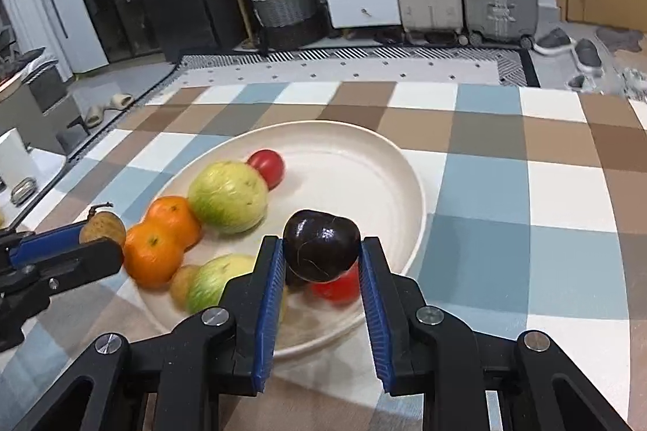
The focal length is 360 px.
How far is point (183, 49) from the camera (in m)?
2.122
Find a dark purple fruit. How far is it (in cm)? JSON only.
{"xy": [321, 244], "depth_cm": 11.4}
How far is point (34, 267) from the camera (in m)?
0.110
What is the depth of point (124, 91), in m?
2.119
